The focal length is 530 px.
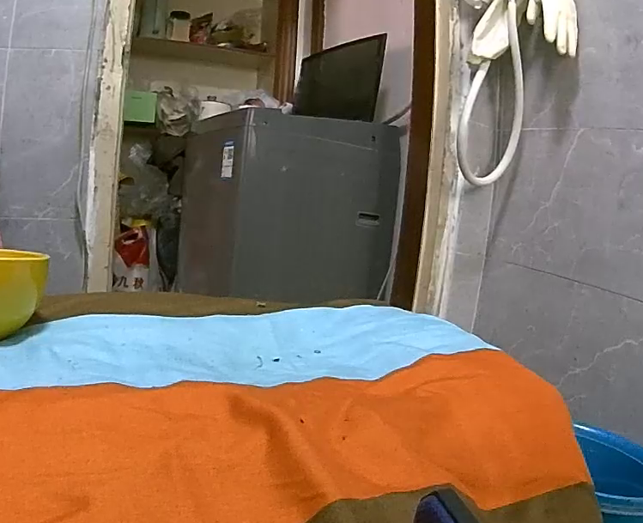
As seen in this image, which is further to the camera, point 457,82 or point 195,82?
point 195,82

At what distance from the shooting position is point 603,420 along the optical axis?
838mm

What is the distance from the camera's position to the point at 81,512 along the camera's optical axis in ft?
0.56

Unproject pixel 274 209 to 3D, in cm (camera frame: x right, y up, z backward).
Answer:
(-11.9, 13.3, -135.9)

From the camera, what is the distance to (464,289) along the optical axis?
1178 millimetres

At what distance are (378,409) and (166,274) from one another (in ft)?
5.29

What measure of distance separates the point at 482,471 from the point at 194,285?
1.39 meters

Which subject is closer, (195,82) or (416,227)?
(416,227)

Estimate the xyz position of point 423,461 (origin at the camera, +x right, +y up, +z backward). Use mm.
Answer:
(55, -96, -247)

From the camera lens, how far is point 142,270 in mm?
1734

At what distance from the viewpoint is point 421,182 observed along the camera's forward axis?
1187 millimetres

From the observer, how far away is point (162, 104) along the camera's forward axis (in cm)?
194.7

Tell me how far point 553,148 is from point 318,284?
2.405 ft

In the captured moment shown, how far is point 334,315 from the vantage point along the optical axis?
51.4 cm

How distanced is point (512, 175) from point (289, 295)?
0.67 meters

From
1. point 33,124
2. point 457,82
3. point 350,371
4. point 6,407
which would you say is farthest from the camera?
point 457,82

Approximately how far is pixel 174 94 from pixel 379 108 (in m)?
0.92

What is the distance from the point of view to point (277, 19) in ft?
7.19

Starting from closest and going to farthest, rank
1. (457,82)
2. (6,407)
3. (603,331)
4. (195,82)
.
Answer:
(6,407) < (603,331) < (457,82) < (195,82)

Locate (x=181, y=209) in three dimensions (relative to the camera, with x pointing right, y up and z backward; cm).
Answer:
(-45.5, 17.5, -169.5)

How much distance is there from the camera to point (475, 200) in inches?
45.44

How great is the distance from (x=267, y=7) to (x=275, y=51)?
236mm

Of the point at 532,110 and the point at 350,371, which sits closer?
the point at 350,371
